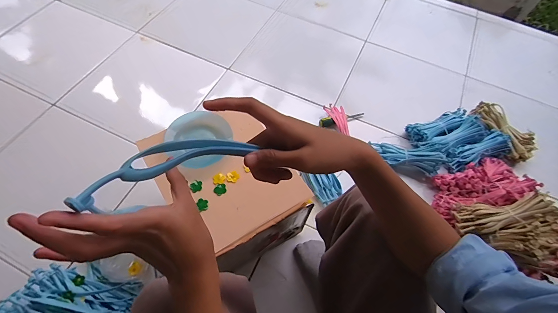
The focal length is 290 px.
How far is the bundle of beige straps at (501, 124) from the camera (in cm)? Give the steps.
Endpoints: (482, 101), (530, 158)
True size: about 24.0 cm
Apparent size = sqrt((530 - 482)^2 + (158 - 101)^2) = 75 px
Distance from the camera = focal length * true size / apparent size = 290 * 24.0 / 75 = 92.8 cm
